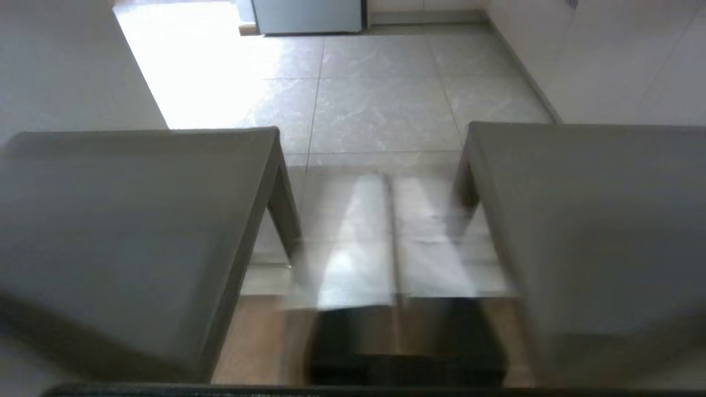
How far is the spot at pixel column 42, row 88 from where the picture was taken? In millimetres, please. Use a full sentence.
The distance between the lens and the spot at pixel column 42, row 88 is 774 millimetres.

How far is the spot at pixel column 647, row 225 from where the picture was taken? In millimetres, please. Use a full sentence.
The distance between the lens and the spot at pixel column 647, row 225 is 386 millimetres.

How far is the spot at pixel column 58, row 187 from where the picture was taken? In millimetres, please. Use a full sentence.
The distance between the lens and the spot at pixel column 58, row 187 is 447 millimetres.

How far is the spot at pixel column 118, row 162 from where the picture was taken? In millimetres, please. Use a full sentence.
The distance between the lens and the spot at pixel column 118, row 162 is 479 millimetres.

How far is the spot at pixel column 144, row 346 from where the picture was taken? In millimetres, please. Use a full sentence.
The distance between the lens and the spot at pixel column 144, row 346 is 305 millimetres.

